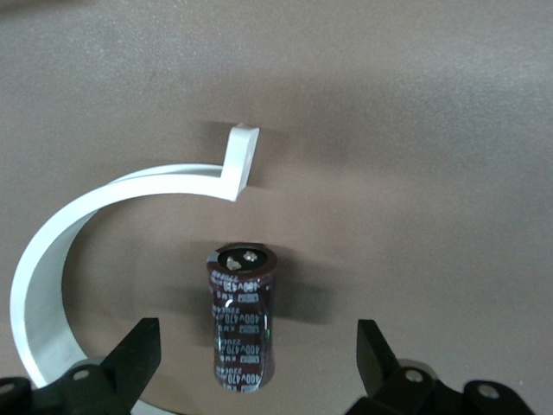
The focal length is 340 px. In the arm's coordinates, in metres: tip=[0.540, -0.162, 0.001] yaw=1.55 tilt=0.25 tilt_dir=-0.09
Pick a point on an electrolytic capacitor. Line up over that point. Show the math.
Electrolytic capacitor: at (242, 317)
Where the gripper would land: (258, 337)
Error right in the image: about -0.004 m
Error up in the image: about 0.027 m
Image right, in the arm's axes = (cos(yaw), sin(yaw)) = (cos(1.55), sin(1.55)) = (0.021, 1.000)
Image up, in the arm's axes = (-sin(yaw), cos(yaw)) = (-1.000, 0.021)
Move = error right * image right + error up * image up = -0.004 * (0.021, 1.000) + 0.027 * (-1.000, 0.021) = (-0.027, -0.003) m
Target = tip + move = (0.540, -0.162) + (-0.027, -0.003) = (0.513, -0.165) m
Length of the move = sqrt((-0.027)^2 + (-0.003)^2) = 0.027 m
Already lined up (within 0.02 m)? 0.027 >= 0.02, so no
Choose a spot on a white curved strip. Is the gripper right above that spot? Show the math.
White curved strip: at (77, 225)
Where the gripper would land: (258, 337)
Error right in the image: about -0.072 m
Error up in the image: about 0.064 m
Image right, in the arm's axes = (cos(yaw), sin(yaw)) = (cos(1.55), sin(1.55)) = (0.021, 1.000)
Image up, in the arm's axes = (-sin(yaw), cos(yaw)) = (-1.000, 0.021)
Move = error right * image right + error up * image up = -0.072 * (0.021, 1.000) + 0.064 * (-1.000, 0.021) = (-0.066, -0.071) m
Target = tip + move = (0.540, -0.162) + (-0.066, -0.071) = (0.474, -0.233) m
Length of the move = sqrt((-0.066)^2 + (-0.071)^2) = 0.097 m
Lined up (within 0.02 m)? 0.097 >= 0.02, so no
